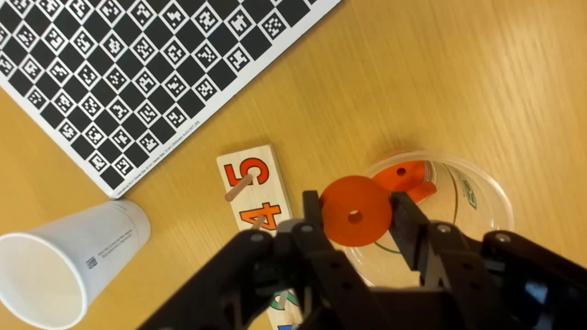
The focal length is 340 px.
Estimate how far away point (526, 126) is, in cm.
26.2
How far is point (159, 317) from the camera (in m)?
0.08
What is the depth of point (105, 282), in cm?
28.9
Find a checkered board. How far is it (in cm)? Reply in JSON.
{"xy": [123, 69], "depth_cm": 30.0}
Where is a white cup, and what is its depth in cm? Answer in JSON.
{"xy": [64, 258], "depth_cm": 25.3}
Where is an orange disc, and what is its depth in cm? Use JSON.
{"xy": [353, 198], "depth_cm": 15.9}
